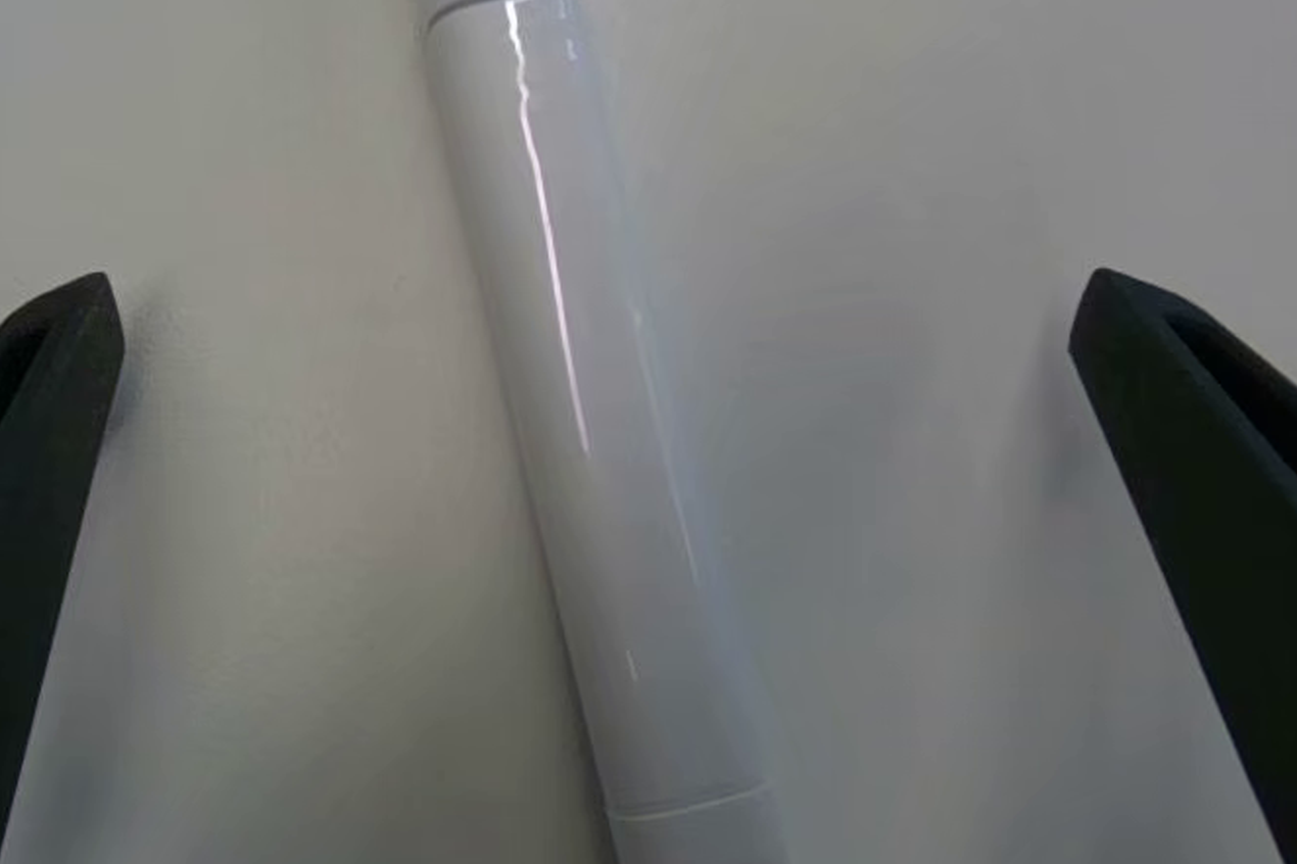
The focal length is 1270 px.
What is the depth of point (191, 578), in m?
0.129
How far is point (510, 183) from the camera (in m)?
0.127
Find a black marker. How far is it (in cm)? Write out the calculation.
Position in the image: (559, 316)
Edge pixels: (503, 388), (649, 352)
Apparent span = √((649 − 503)² + (388 − 352)²) = 150 px
Real span ≈ 1.5 cm
Distance = focal length × real span ÷ apparent span = 1270 × 1.5 ÷ 150 = 12.7 cm
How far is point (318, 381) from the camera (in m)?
0.133
